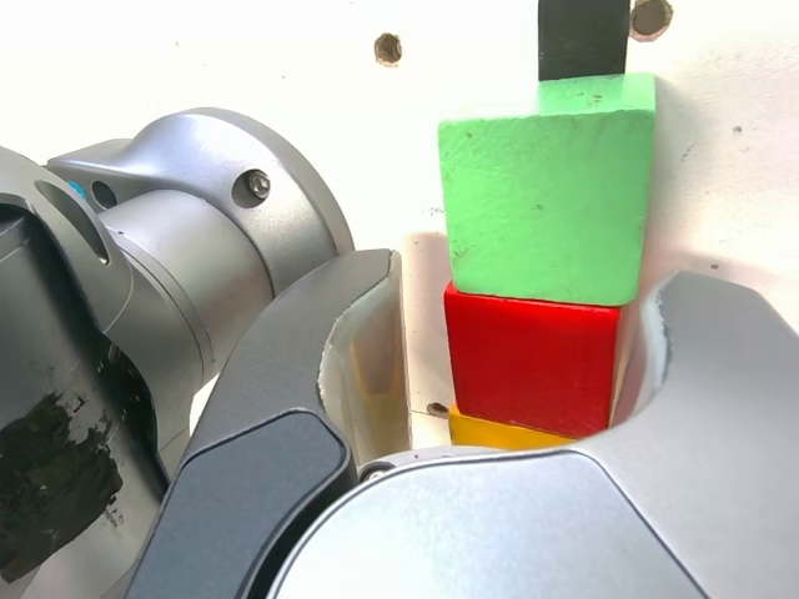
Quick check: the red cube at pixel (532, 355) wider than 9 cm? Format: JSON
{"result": false}
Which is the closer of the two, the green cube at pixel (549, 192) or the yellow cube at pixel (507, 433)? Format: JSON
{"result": "green cube"}
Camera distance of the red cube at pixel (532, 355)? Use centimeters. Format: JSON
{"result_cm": 11.7}
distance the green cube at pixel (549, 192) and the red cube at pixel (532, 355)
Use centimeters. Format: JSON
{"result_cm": 4.0}
